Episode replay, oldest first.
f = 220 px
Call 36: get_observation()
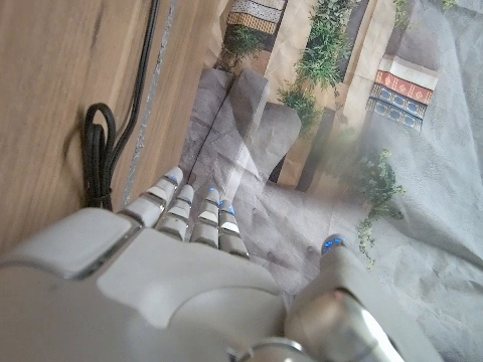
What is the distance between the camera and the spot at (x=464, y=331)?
0.565 metres.
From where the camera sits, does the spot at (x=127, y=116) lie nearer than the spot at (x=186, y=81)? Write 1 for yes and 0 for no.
1
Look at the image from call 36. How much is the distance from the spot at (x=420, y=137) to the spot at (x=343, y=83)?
0.222 metres.
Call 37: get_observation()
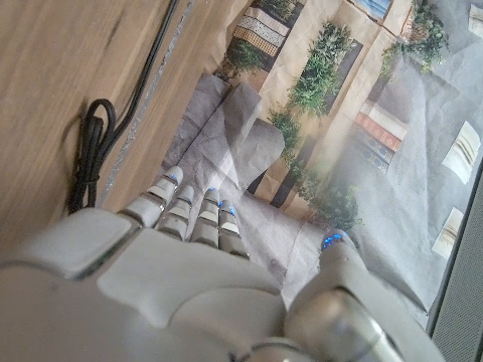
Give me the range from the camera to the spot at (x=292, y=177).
0.592 metres.
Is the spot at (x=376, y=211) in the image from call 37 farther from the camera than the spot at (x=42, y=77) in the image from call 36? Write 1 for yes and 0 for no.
1
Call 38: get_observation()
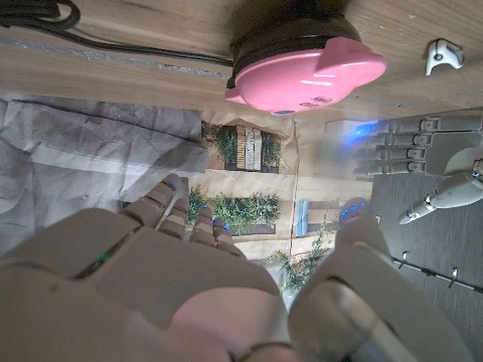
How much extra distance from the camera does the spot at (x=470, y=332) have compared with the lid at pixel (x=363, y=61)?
1.404 metres.
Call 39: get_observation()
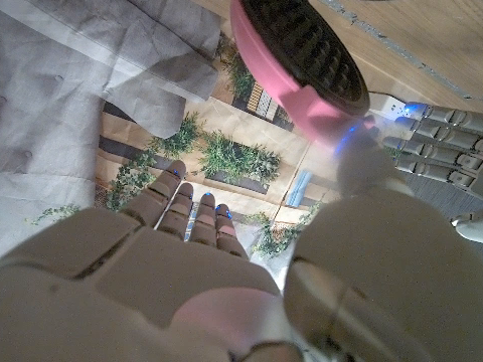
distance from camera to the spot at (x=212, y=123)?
0.546 metres.
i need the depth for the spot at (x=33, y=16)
0.365 metres.
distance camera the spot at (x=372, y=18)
0.310 metres.
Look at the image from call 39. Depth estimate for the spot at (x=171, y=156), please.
0.530 metres.
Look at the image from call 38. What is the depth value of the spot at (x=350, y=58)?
0.171 metres.
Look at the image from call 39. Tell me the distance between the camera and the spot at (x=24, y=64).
0.379 metres.
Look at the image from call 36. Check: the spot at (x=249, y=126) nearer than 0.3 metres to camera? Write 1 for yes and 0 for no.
0
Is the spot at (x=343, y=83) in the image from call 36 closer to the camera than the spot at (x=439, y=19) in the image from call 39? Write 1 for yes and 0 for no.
0
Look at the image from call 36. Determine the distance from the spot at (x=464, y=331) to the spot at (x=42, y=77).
0.867 metres.
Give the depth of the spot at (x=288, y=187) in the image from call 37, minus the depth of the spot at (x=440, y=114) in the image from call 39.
0.281 metres.
